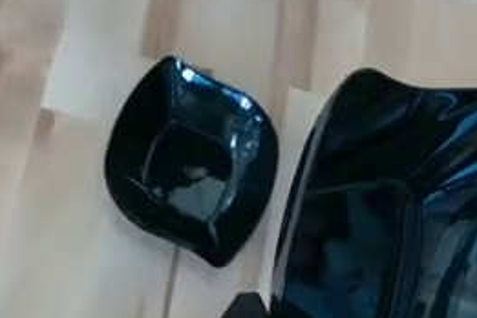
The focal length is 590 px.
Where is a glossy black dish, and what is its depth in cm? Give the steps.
Location: (192, 150)
Edges: (117, 122), (268, 200)
Size in the image = √((268 - 117)² + (200 - 122)²) = 170 px
True size ≈ 8.4 cm
Depth = focal length × true size / size in the image = 590 × 8.4 / 170 = 29.2 cm
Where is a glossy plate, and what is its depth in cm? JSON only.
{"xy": [421, 196], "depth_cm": 12.2}
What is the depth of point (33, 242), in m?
0.298
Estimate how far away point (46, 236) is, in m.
0.299
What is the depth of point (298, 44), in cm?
34.8
